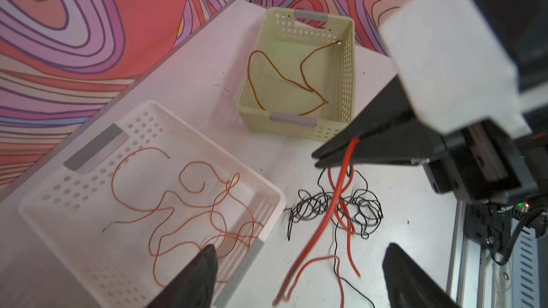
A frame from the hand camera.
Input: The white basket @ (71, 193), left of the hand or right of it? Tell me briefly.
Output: Left.
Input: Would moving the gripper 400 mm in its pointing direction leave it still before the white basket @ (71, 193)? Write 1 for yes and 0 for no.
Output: 0
